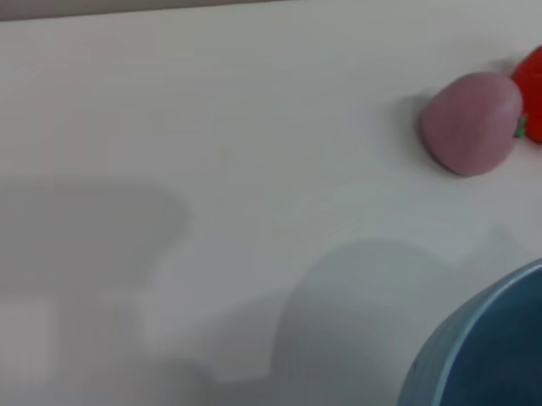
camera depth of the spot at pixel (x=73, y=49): 27.7 cm
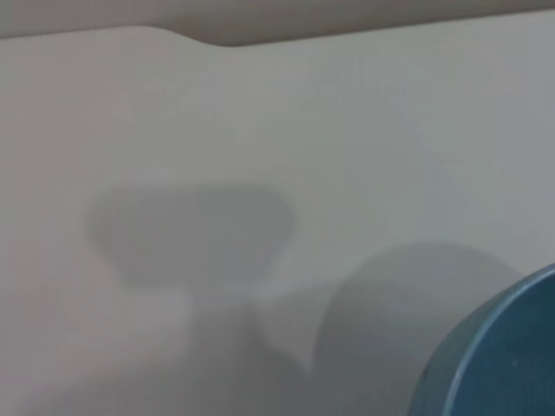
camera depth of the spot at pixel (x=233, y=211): 28.0 cm
